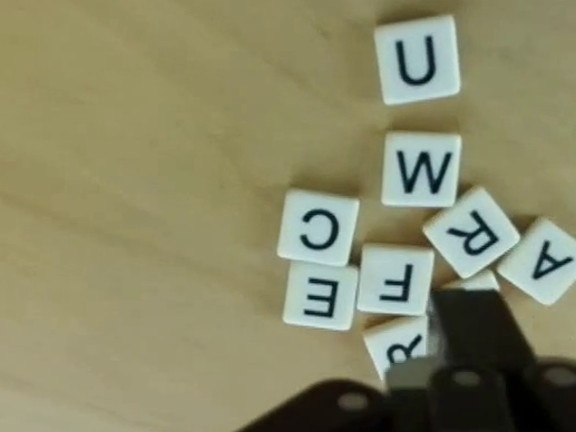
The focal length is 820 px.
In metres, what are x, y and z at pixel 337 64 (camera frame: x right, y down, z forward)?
(0.012, -0.036, 0.197)

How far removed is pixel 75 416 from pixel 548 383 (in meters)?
0.154

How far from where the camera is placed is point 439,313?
153 millimetres

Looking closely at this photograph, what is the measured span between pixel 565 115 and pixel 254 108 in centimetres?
7.7

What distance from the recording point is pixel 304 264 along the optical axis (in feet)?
0.699

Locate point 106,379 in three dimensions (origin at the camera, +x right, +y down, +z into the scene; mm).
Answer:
(-51, 46, 230)

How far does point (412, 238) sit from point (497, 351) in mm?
78

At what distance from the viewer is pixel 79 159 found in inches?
8.18

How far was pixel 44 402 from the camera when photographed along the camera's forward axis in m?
0.233

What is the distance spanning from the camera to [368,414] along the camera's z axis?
0.378ft

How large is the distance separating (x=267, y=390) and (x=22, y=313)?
0.070 m

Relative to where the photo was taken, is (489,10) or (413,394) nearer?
(413,394)

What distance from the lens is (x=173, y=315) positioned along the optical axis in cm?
22.3

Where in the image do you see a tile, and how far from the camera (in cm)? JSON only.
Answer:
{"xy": [547, 262], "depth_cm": 21.0}

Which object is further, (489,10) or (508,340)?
(489,10)

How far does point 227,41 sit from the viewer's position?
0.196 m

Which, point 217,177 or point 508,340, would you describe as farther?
point 217,177

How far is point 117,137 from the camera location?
20.5 cm
